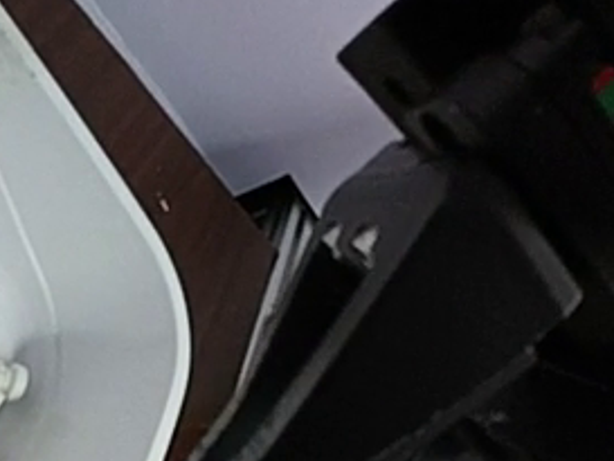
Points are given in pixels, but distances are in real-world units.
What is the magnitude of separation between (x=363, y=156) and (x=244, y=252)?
5.07 inches

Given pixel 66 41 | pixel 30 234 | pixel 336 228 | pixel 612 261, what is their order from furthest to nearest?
pixel 66 41
pixel 30 234
pixel 336 228
pixel 612 261

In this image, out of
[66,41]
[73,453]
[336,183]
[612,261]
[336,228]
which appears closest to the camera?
[612,261]

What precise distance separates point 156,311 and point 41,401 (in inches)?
2.55

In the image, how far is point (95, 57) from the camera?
464 mm

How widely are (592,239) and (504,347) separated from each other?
0.016m

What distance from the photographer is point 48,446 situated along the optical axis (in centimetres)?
29.0

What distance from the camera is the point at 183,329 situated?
12.45 inches

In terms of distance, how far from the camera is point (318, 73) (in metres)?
0.543

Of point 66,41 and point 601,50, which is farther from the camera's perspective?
point 66,41

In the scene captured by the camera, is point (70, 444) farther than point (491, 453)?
Yes

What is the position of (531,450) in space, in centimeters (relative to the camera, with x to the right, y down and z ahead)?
(3.3, 3.1, 10.5)

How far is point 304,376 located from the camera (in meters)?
0.093

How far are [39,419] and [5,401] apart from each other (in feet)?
0.055

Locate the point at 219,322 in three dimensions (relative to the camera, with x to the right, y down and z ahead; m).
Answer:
(-0.055, 0.058, 0.474)

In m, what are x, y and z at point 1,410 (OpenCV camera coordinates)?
(-0.130, 0.076, 0.298)

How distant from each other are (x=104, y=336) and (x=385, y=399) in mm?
256

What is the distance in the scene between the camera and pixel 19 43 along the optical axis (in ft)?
0.933

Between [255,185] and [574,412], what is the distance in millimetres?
517

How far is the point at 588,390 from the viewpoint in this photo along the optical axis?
10.6 cm

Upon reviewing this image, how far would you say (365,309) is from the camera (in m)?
0.087

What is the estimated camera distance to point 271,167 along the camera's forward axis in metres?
0.600

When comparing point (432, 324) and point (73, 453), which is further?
point (73, 453)
